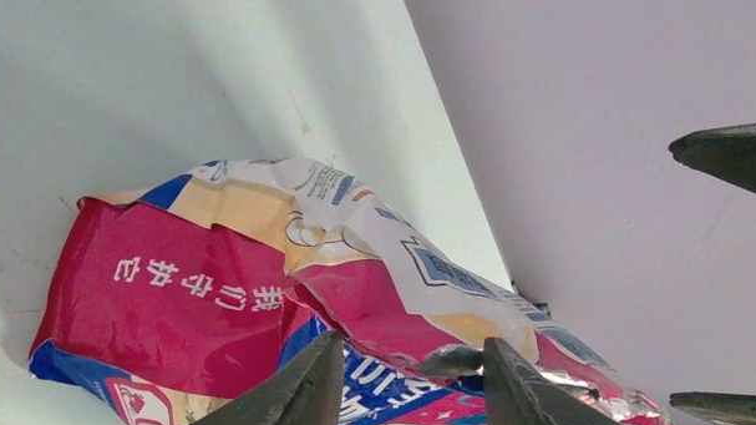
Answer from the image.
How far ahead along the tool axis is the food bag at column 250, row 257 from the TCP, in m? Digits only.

0.108

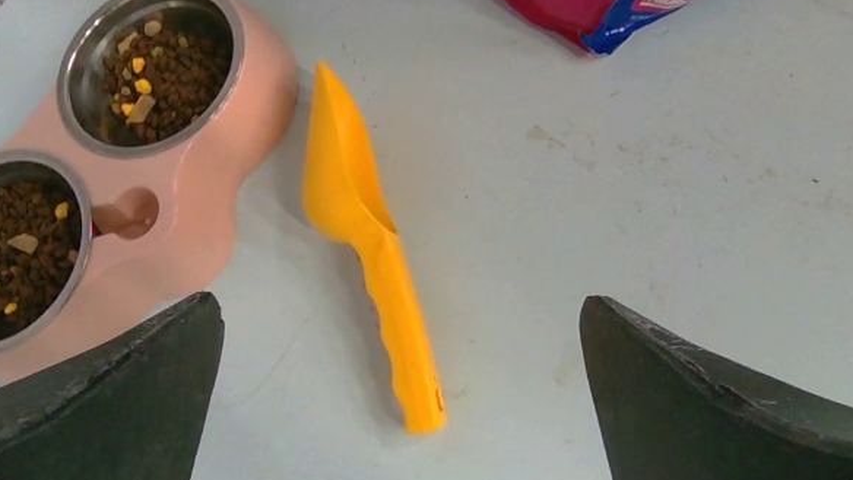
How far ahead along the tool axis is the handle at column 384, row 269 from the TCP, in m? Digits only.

0.129

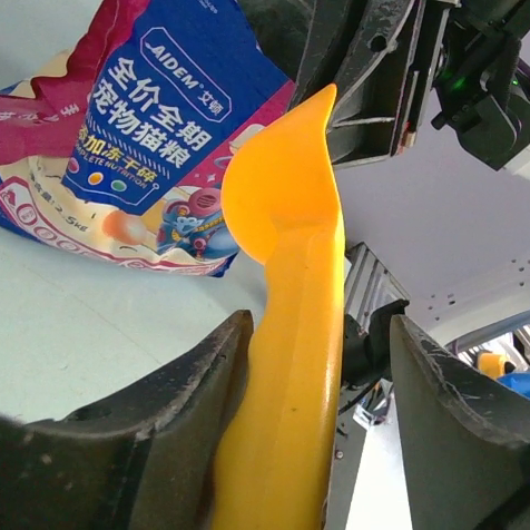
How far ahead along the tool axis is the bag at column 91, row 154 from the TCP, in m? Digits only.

0.206

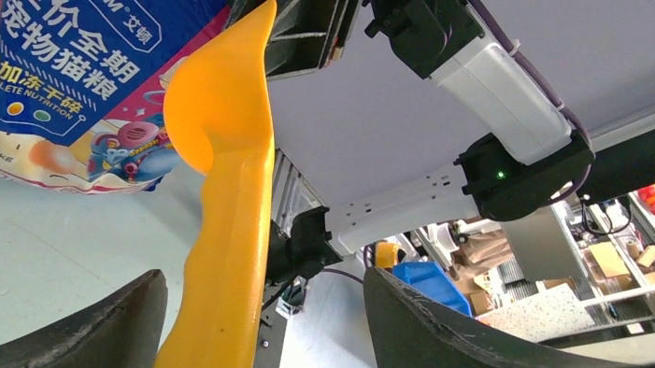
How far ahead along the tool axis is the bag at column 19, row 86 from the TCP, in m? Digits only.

0.167

